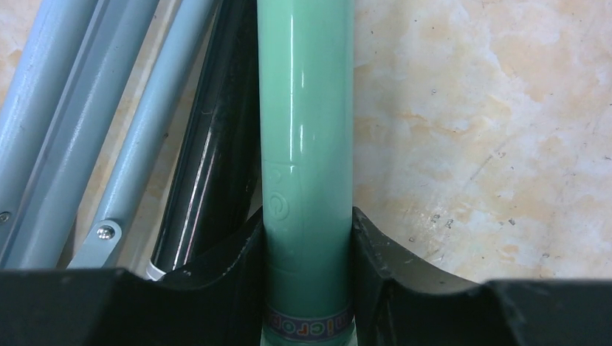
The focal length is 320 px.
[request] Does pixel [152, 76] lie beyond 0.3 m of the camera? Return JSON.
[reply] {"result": false}
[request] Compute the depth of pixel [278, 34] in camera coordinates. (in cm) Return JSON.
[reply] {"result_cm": 11.2}
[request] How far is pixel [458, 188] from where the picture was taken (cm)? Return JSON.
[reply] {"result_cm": 14.7}
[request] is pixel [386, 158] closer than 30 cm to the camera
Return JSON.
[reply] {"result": true}
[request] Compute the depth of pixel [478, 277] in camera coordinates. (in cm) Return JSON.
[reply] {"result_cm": 14.9}
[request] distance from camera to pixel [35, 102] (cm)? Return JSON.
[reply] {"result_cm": 10.9}
